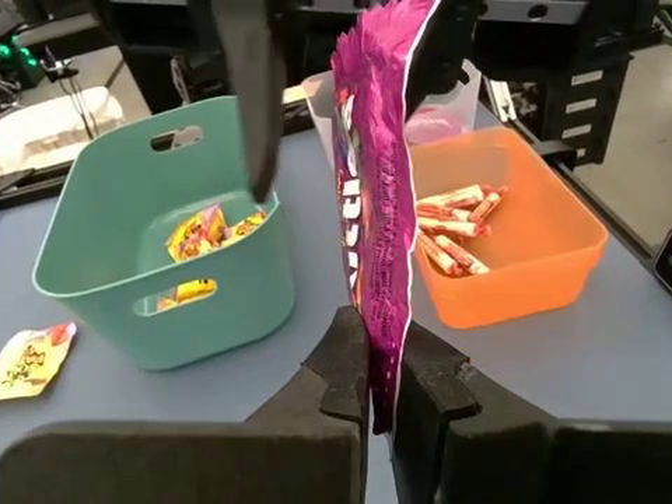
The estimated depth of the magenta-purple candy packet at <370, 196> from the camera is 0.087 metres.
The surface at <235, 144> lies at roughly 0.523 metres from the camera.
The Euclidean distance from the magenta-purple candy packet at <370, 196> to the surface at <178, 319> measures 0.280 metres.
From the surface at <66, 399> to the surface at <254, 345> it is 0.168 metres.
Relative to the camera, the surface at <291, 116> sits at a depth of 0.653 metres.
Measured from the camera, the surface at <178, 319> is 0.332 metres away.
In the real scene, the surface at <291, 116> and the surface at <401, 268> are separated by 0.608 metres, point to point.
